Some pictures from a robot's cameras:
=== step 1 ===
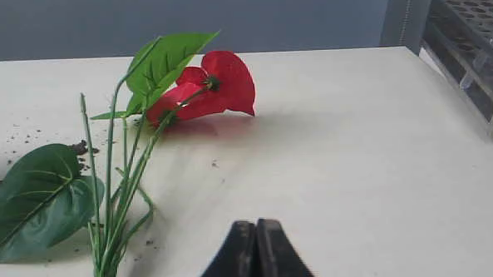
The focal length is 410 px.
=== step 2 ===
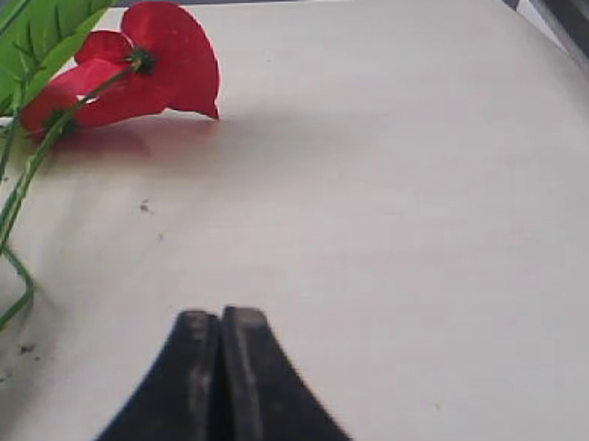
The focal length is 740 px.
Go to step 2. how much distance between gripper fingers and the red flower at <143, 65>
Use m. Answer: approx. 0.370 meters
